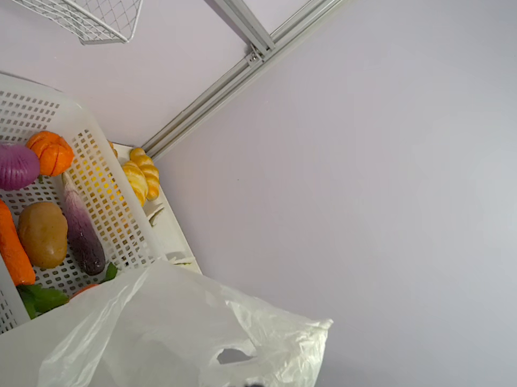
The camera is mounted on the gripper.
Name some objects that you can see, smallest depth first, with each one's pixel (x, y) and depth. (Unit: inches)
- brown potato: [42, 227], 19.0 in
- purple eggplant: [85, 245], 21.6 in
- small orange pumpkin: [55, 155], 21.9 in

